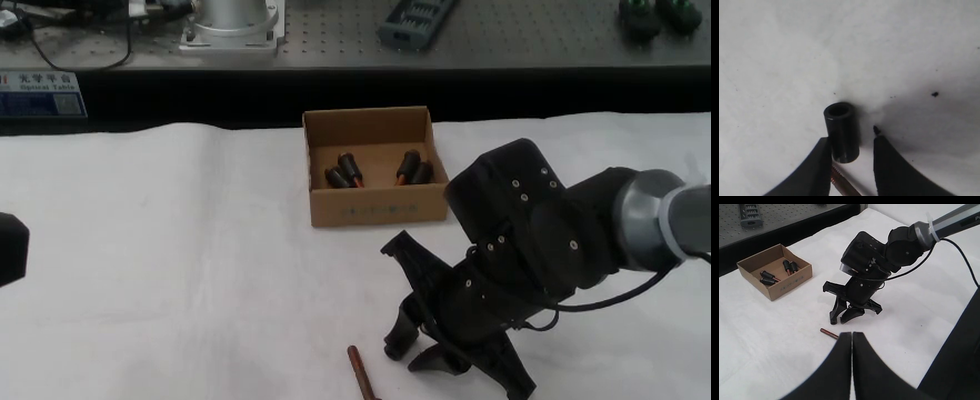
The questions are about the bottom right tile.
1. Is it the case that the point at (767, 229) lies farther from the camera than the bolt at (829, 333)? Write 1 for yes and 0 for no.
1
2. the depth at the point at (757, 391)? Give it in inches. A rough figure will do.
approx. 16 in
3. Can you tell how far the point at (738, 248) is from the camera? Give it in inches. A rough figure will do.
approx. 26 in
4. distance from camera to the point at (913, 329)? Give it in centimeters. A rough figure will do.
approx. 54 cm
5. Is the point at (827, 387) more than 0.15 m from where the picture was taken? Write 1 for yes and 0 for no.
0
